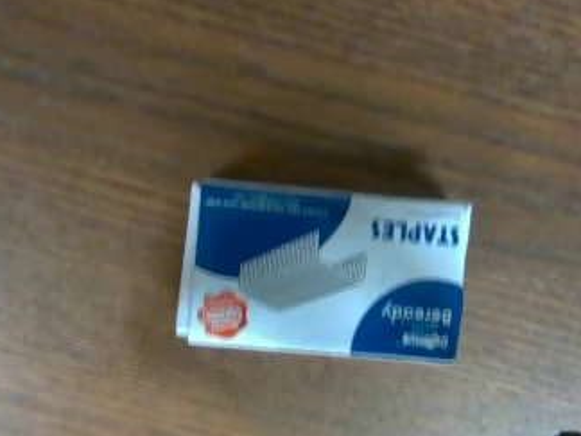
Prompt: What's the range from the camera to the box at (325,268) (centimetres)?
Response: roughly 10.7 cm

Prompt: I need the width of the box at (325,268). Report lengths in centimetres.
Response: roughly 3.0 cm

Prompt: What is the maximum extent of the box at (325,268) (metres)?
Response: roughly 0.052 m

